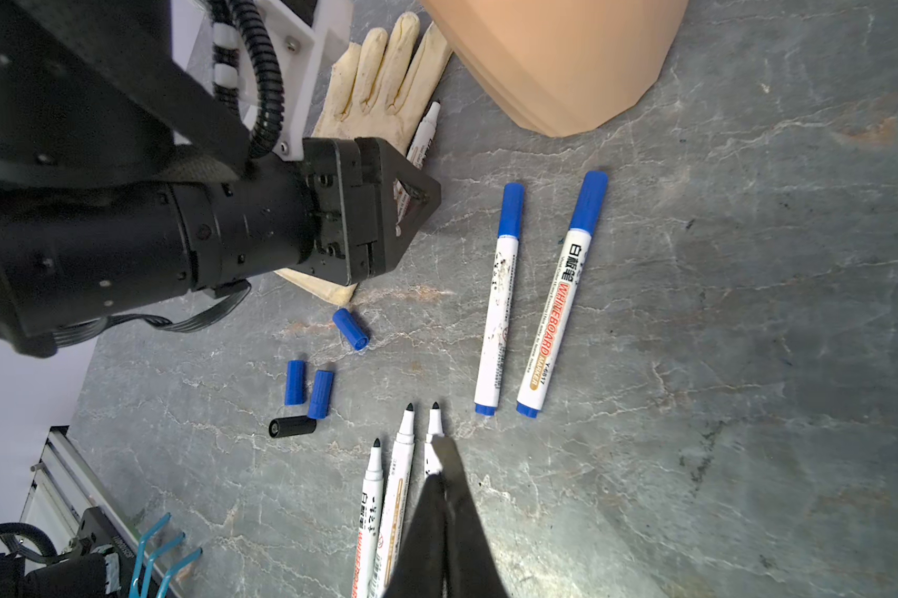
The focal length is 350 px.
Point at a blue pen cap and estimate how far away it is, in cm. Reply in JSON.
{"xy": [593, 185], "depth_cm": 20.5}
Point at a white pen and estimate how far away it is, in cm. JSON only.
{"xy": [372, 488], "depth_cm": 23.5}
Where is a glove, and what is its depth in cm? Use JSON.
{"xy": [380, 93], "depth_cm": 31.7}
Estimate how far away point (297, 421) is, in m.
0.27
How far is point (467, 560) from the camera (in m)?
0.07
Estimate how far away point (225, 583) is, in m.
0.30
